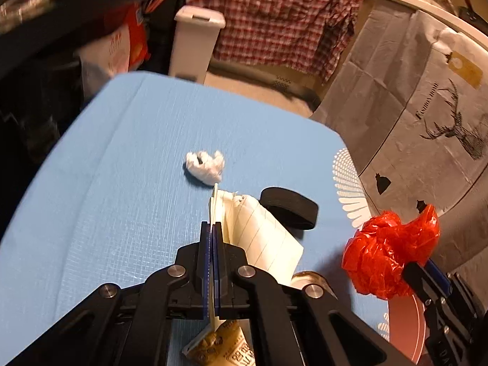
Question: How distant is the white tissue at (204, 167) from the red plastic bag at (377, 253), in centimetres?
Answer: Between the red plastic bag at (377, 253) and the white tissue at (204, 167), the distance is 18 cm.

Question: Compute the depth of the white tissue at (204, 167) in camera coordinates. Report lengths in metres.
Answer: The camera is separated from the white tissue at (204, 167) by 0.22 m.

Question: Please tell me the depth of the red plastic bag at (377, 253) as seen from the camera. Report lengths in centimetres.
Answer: The depth of the red plastic bag at (377, 253) is 13 cm.

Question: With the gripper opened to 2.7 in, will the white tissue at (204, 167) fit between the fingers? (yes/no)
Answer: yes

